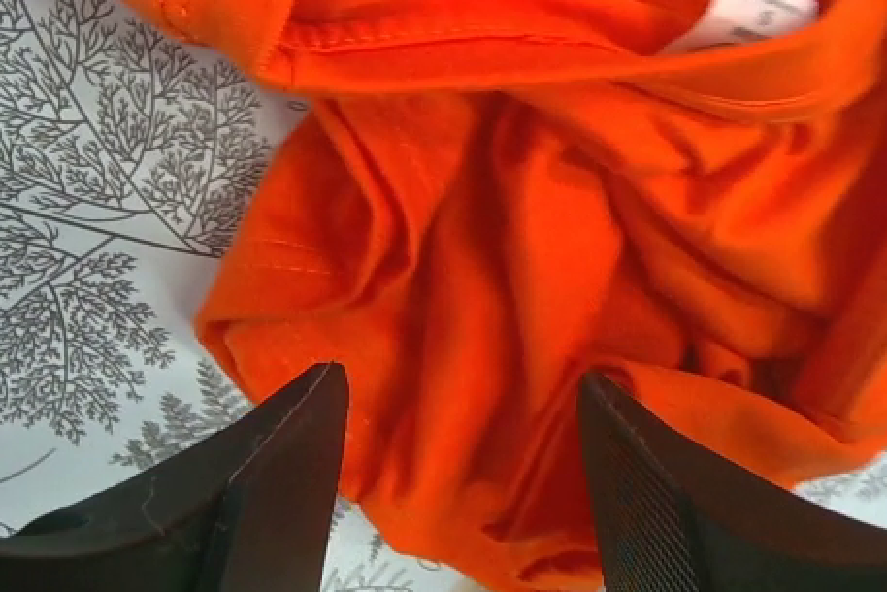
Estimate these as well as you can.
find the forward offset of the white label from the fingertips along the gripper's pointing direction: 5.4 cm
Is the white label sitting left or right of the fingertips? right
